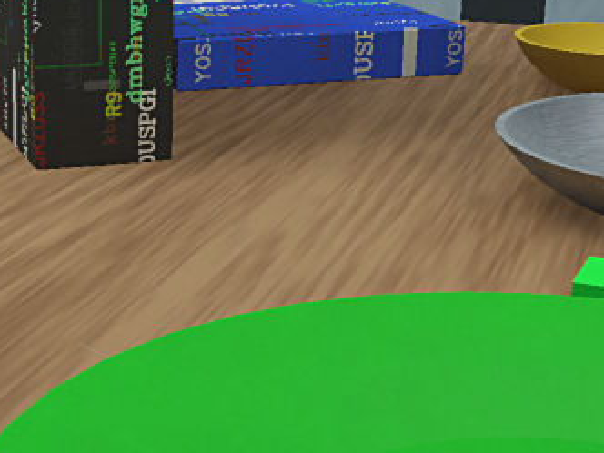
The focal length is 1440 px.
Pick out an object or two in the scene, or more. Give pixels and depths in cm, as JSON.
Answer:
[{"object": "box", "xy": [306, 40], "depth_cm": 70.6}]

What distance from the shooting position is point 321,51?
2.331 ft

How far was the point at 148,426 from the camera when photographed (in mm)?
309

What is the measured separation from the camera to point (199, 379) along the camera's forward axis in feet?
1.085

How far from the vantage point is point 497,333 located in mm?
367

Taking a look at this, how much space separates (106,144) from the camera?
0.556 metres

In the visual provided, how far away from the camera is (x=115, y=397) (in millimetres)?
314

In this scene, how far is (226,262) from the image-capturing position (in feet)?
1.495
